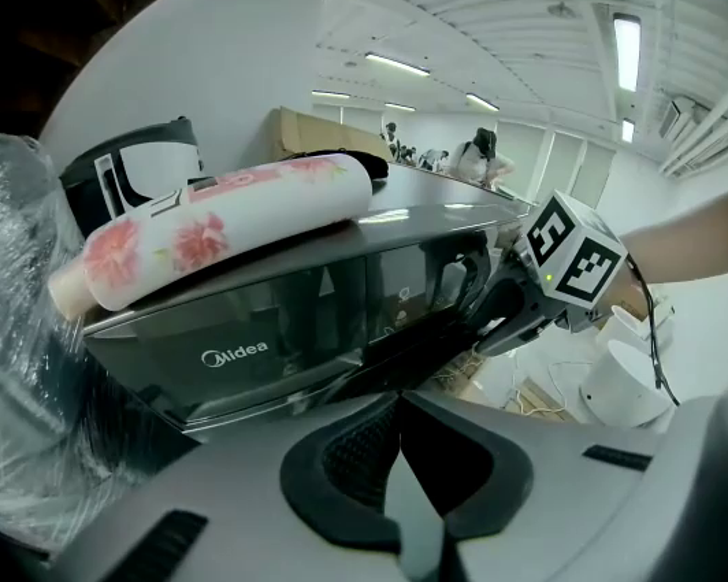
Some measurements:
**Seen from the camera, which is farther off, the spot at pixel column 314, row 259 or the spot at pixel column 279, row 154?
A. the spot at pixel column 314, row 259
B. the spot at pixel column 279, row 154**
B

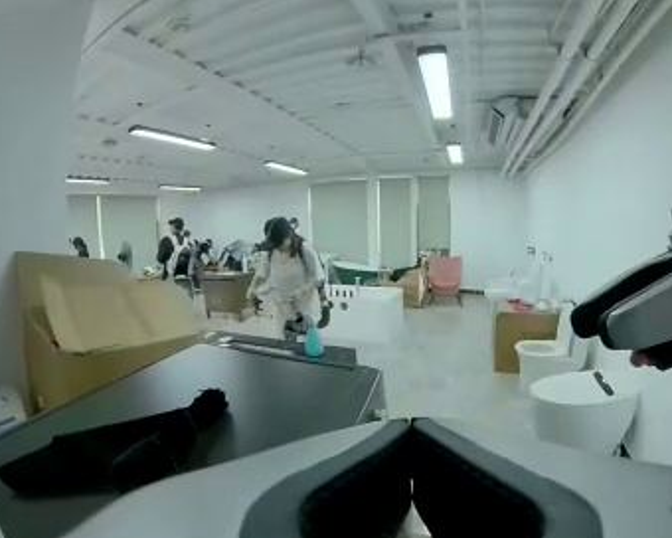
**Seen from the camera, which is farther off, the spot at pixel column 613, row 252 or the spot at pixel column 542, row 287?
A. the spot at pixel column 542, row 287
B. the spot at pixel column 613, row 252**
A

